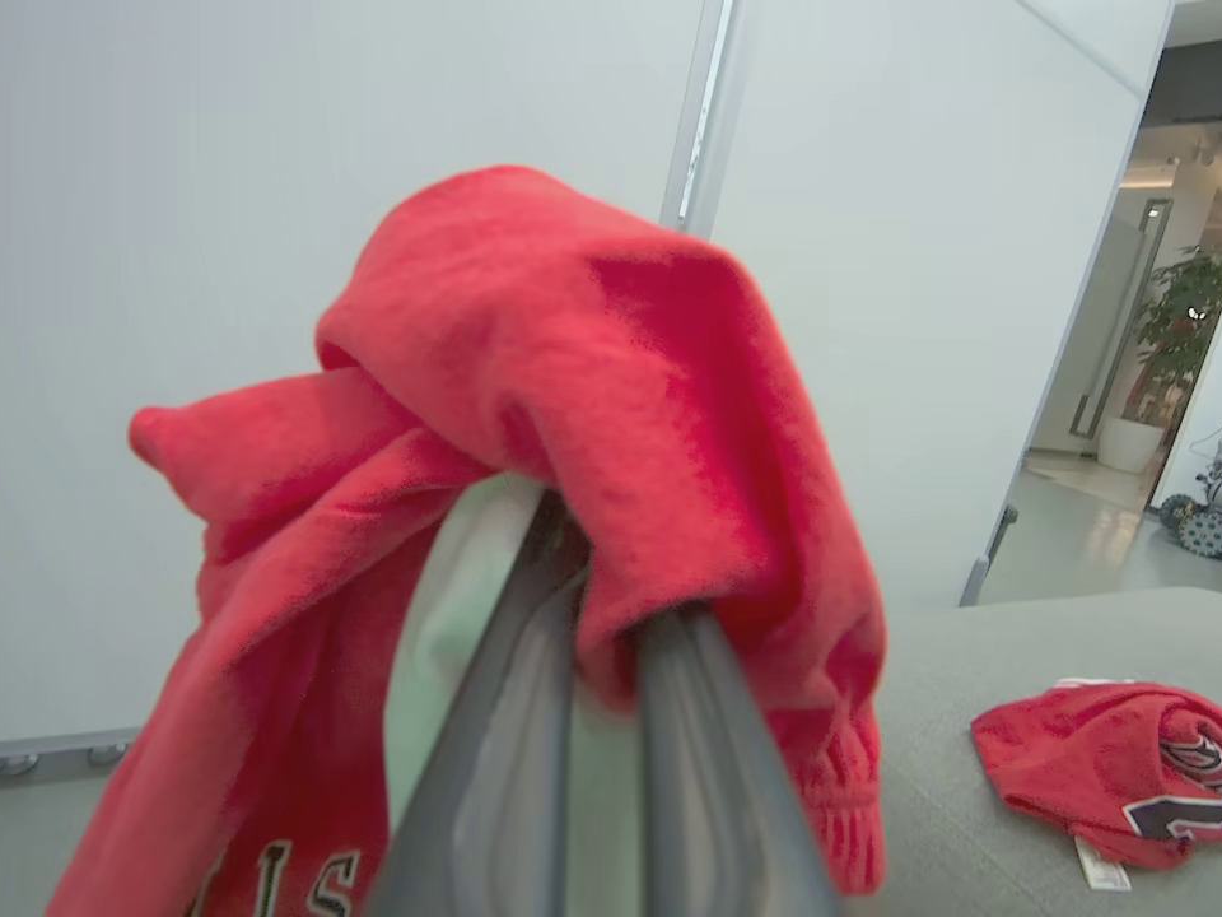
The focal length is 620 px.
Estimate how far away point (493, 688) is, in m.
0.064
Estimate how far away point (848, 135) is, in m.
0.896
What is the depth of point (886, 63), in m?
0.891
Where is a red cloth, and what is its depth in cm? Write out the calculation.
Pixel: (1113, 759)
Edge pixels: (1117, 683), (1117, 861)
Span in the image = 861 - 683 = 178 px
Real span ≈ 11.7 cm
Distance = focal length * real span / span in the image = 620 * 11.7 / 178 = 40.8 cm
